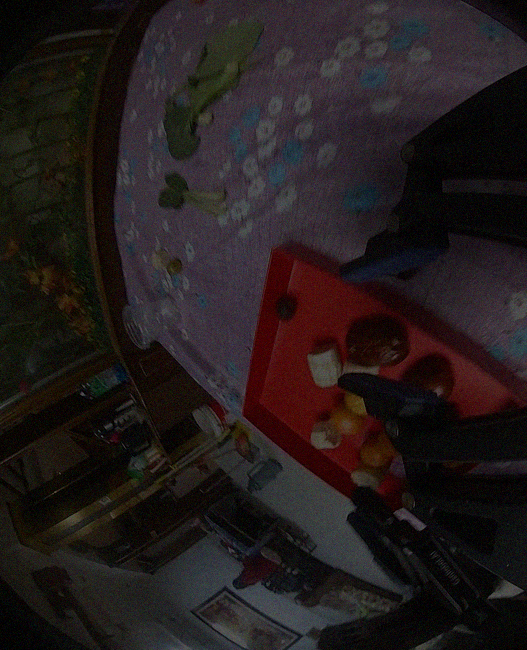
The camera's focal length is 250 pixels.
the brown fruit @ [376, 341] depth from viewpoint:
166 mm
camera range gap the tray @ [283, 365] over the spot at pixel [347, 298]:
79 mm
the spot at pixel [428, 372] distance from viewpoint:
155 mm
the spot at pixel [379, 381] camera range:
90 mm
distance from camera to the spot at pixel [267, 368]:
295 mm
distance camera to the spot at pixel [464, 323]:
140 mm
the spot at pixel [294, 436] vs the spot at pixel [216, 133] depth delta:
102 mm
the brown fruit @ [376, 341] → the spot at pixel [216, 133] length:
268 mm
